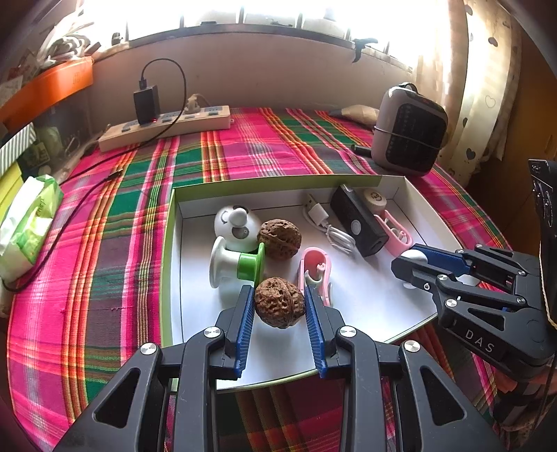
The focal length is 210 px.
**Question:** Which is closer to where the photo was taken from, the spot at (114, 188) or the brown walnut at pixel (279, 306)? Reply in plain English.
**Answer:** The brown walnut at pixel (279, 306) is closer.

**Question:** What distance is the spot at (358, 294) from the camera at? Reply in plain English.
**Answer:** Depth: 0.148 m.

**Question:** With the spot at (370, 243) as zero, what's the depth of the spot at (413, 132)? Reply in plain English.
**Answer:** The spot at (413, 132) is 0.072 m farther back.

